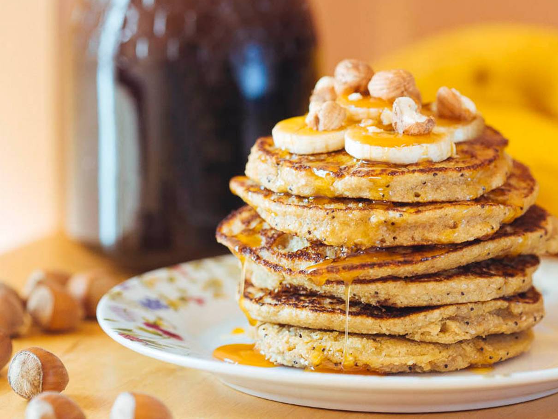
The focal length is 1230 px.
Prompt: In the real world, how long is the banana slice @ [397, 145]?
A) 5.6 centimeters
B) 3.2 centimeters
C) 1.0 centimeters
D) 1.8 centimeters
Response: B

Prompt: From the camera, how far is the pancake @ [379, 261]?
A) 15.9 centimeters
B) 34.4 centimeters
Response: B

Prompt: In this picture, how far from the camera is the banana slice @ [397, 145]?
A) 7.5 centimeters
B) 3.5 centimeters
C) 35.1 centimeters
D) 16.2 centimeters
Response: C

